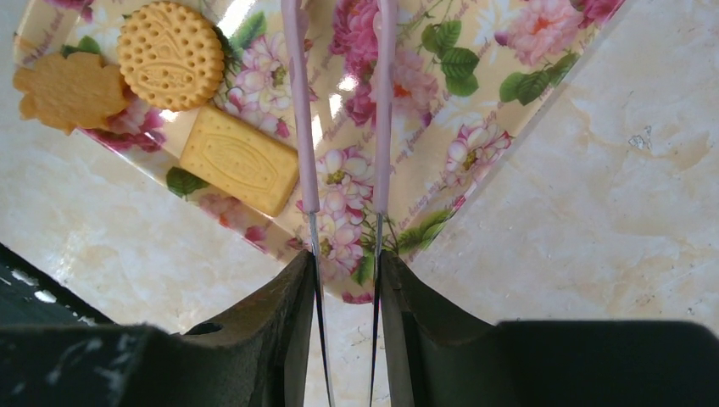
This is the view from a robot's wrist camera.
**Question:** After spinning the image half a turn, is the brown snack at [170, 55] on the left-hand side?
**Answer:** no

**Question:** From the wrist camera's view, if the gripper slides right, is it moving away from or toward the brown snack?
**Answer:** away from

